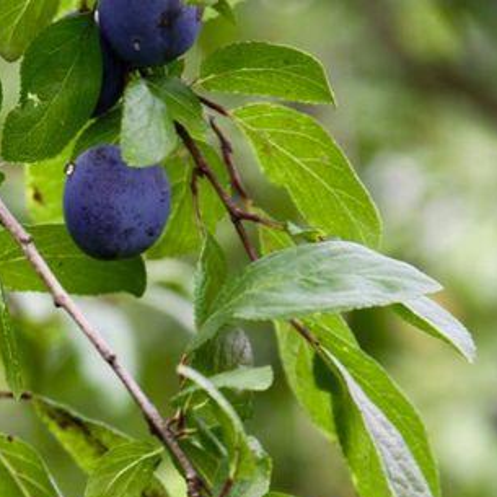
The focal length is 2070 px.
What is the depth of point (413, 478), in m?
0.58
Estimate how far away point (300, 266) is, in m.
0.55
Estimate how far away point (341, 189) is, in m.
0.62
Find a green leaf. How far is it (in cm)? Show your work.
Pixel: (313, 284)
Endpoints: (215, 300), (437, 284)
Apparent size = √((437 - 215)² + (300 - 284)²) = 223 px
Real size ≈ 5.8 cm
Depth = focal length · real size / apparent size = 2070 · 5.8 / 223 = 53.8 cm
